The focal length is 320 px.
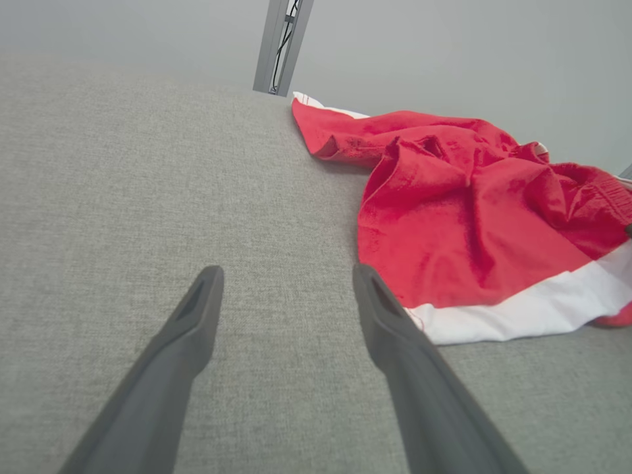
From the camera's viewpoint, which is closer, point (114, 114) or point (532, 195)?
point (114, 114)

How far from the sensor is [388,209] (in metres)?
0.20

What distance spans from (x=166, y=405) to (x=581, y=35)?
0.92 meters

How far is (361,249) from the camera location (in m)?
0.18

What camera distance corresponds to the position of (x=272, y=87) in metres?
0.62

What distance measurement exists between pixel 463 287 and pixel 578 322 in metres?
0.09

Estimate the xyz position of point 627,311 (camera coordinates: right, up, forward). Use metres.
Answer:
(0.214, -0.052, 0.226)

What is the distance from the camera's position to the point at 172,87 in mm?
278

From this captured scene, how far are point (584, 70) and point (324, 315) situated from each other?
88.4cm

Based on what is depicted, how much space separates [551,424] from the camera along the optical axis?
0.16 meters

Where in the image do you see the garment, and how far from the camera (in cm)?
(465, 223), 22.4 cm

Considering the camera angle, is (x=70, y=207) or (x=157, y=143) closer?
(x=70, y=207)

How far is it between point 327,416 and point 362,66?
0.64m

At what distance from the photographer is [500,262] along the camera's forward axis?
0.661ft

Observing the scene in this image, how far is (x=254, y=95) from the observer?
324 mm

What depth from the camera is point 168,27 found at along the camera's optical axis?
507 mm

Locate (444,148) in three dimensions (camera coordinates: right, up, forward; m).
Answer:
(0.096, 0.067, 0.253)

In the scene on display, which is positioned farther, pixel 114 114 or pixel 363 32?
pixel 363 32
